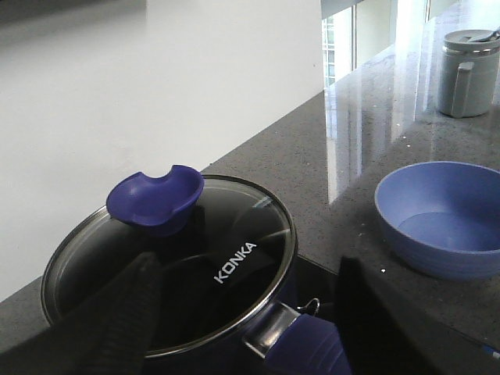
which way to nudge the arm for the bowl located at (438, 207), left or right Right
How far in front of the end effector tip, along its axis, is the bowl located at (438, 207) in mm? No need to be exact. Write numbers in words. Three hundred six millimetres
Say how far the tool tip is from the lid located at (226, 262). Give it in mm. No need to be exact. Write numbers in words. One hundred twenty millimetres
